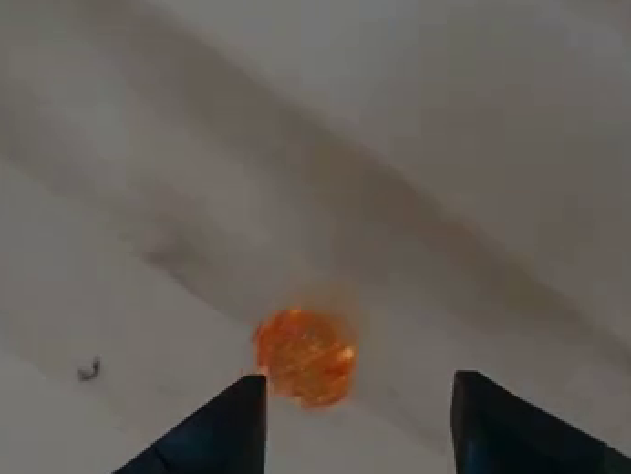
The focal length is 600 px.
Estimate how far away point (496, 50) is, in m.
0.107
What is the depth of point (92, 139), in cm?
13.2
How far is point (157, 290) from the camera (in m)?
0.141
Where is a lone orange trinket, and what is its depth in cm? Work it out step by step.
Position in the image: (301, 360)
Opposite edges: (256, 358), (356, 358)
Apparent size = 356 − 256 = 100 px
Physical size ≈ 2.3 cm
Depth = focal length × physical size / apparent size = 600 × 2.3 / 100 = 13.8 cm
